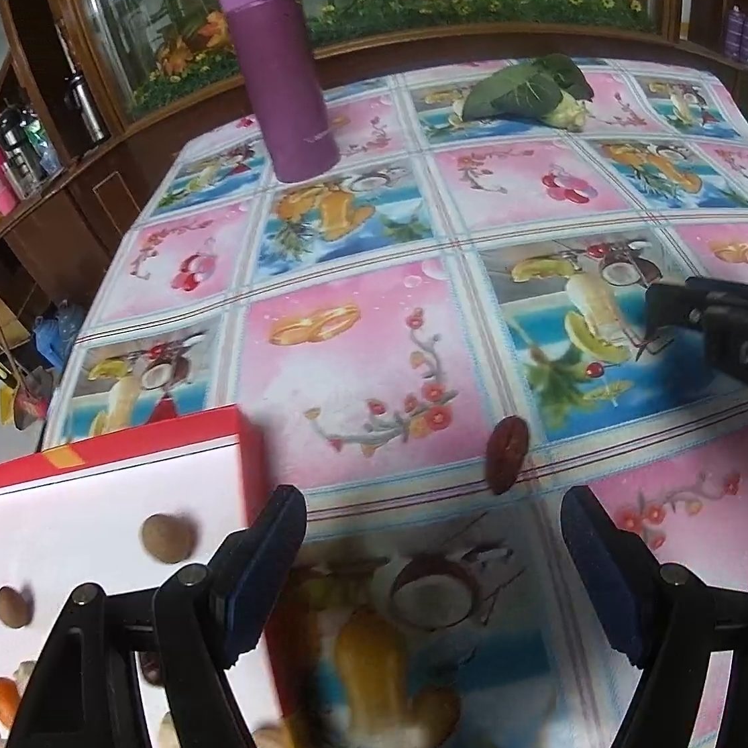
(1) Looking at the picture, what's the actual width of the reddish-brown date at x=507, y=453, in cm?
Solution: 1.7 centimeters.
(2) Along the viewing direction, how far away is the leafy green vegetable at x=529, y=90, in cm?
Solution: 32.1 centimeters.
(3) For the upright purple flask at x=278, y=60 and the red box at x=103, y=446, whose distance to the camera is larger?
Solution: The upright purple flask.
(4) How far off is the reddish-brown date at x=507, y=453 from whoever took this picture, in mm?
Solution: 158 millimeters.
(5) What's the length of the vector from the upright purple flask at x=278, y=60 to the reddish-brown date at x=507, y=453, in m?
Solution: 0.323 meters.
